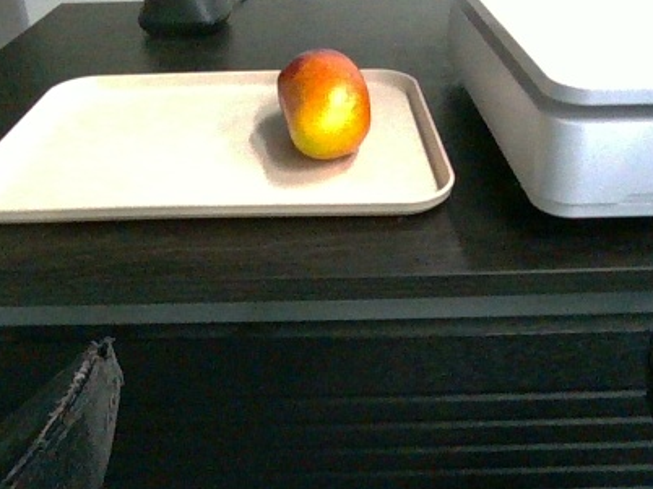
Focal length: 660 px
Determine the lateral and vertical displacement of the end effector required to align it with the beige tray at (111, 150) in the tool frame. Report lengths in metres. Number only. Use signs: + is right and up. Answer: [-0.157, -0.133]
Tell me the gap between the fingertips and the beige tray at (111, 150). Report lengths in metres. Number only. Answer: 0.403
